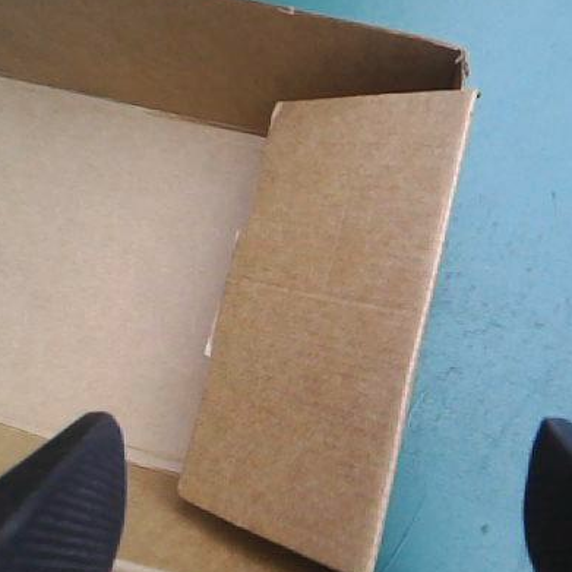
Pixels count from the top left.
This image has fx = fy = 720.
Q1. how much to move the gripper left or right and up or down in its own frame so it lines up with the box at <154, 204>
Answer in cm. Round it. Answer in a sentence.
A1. The in-plane displacement from the gripper axis to the box at <154, 204> amounts to 9cm to the left and 3cm down.

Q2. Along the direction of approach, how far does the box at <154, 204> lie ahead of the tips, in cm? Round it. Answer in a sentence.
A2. For the fingertips to be even with the box at <154, 204>, the arm must advance 27cm.

